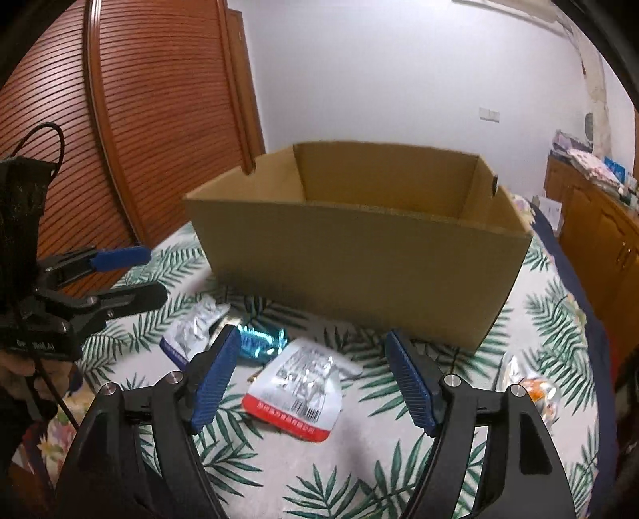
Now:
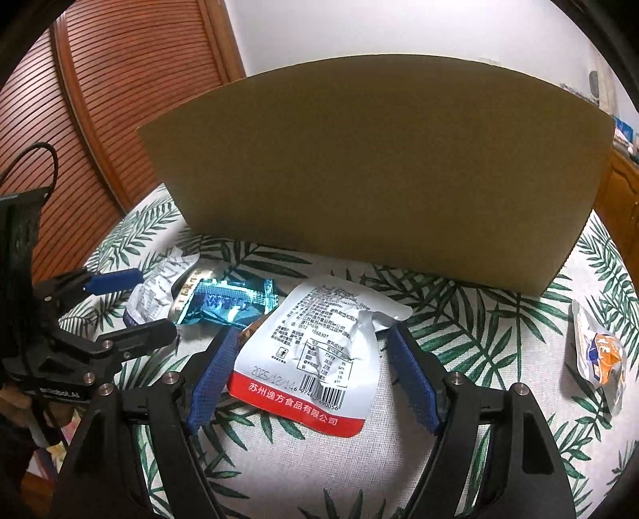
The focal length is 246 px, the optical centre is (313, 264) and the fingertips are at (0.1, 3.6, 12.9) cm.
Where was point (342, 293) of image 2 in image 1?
[319, 353]
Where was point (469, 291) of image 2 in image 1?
[419, 345]
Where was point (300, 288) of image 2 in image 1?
[295, 343]
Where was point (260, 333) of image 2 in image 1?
[269, 370]
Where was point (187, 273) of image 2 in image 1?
[221, 318]
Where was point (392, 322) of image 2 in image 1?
[351, 375]
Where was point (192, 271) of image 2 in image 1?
[224, 317]
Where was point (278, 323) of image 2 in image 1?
[280, 366]
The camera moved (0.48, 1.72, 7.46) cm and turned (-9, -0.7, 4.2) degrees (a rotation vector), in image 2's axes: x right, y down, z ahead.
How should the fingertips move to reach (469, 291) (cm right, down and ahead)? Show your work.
Match in image 1: (419, 345)
Lens distortion: too large to triangulate
Depth by eye ≈ 12.8 cm
Right of the camera ≈ 9.5 cm
Down from the camera ≈ 1.6 cm
Offset = (right, down, depth) - fingertips = (9.5, 1.6, 12.8) - (0.1, 3.6, 12.9) = (9.4, -2.0, -0.1) cm
If I closed now, would that point be between the fingertips? no
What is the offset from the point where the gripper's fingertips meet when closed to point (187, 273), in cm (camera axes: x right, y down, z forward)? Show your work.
Match in image 1: (221, 318)
Lens distortion: too large to triangulate
Depth by eye ≈ 16.9 cm
Right of the camera ≈ -9.5 cm
Down from the camera ≈ 0.7 cm
Offset = (right, down, depth) - fingertips = (-9.5, 0.7, 16.9) - (0.1, 3.6, 12.9) = (-9.6, -2.9, 4.0) cm
If I closed now, would that point be between the fingertips? no
